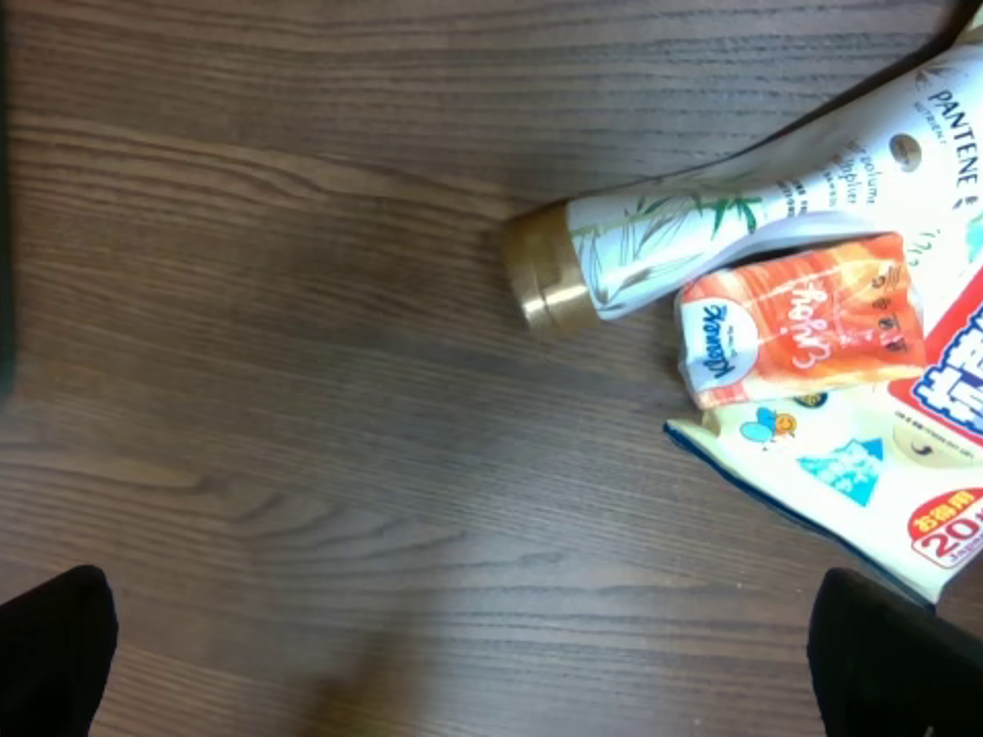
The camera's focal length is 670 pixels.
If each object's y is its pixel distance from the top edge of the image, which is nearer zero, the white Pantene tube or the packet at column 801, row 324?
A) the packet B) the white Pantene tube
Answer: B)
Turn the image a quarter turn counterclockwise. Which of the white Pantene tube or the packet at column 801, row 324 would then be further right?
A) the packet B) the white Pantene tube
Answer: A)
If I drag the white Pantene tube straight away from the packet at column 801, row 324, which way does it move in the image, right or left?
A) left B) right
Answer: B)
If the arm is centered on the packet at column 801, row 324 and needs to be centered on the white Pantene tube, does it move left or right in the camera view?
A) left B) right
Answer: B)
